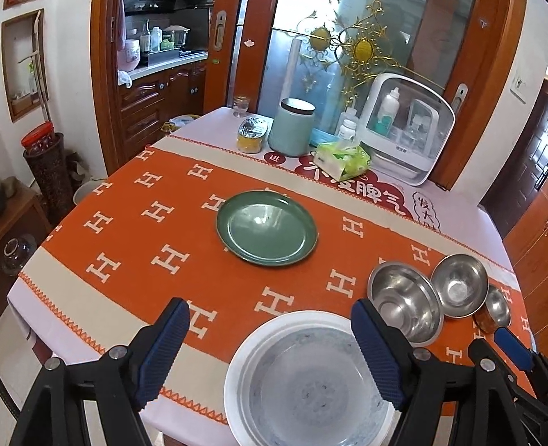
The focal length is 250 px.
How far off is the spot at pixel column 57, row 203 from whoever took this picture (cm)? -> roughly 102.1 centimeters
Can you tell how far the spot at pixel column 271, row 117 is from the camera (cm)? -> roughly 86.9 centimeters
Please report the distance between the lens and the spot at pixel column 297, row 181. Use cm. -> roughly 58.2 centimeters
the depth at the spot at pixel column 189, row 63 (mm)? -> roughly 1581 millimeters
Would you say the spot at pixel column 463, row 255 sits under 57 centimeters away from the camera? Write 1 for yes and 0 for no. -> 1
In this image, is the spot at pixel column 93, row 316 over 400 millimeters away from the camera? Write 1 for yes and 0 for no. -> 0
